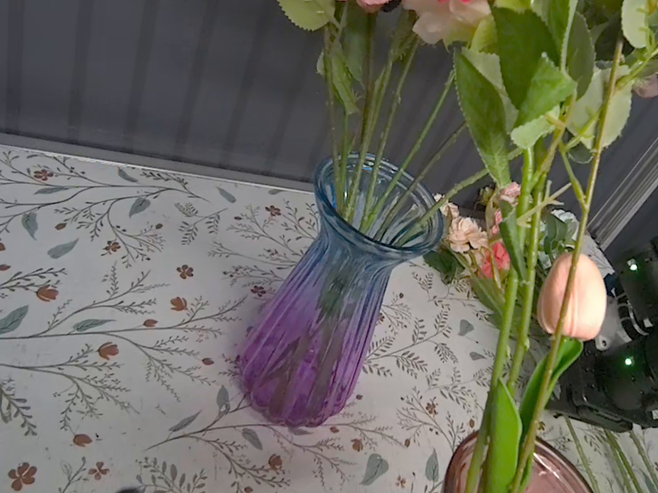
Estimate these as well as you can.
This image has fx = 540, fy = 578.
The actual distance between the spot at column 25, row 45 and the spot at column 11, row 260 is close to 8.4 inches.
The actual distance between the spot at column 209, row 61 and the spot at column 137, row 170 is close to 5.6 inches.
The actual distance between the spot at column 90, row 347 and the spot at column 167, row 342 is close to 2.3 inches.
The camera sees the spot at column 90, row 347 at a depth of 19.4 inches.
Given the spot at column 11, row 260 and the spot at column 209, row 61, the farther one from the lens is the spot at column 209, row 61.
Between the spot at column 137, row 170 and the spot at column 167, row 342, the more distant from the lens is the spot at column 137, row 170.
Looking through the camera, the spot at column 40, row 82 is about 24.4 inches away.
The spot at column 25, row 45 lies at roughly 23.3 inches from the camera.
